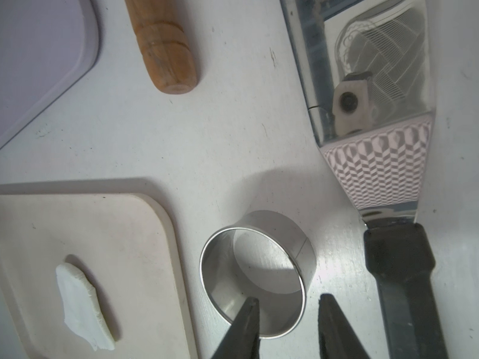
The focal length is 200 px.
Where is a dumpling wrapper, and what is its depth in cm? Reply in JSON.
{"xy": [85, 320], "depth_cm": 25.2}
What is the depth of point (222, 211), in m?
0.15
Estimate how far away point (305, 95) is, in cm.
11.0
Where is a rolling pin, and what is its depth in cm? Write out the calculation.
Position in the image: (160, 36)
Opposite edges: (140, 51), (185, 37)
Span in the image = √((185 − 140)² + (51 − 37)²) = 47 px
True span ≈ 2.7 cm
Distance from the camera = focal length × true span ÷ span in the image = 200 × 2.7 ÷ 47 = 11.5 cm
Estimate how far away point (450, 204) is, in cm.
10.2
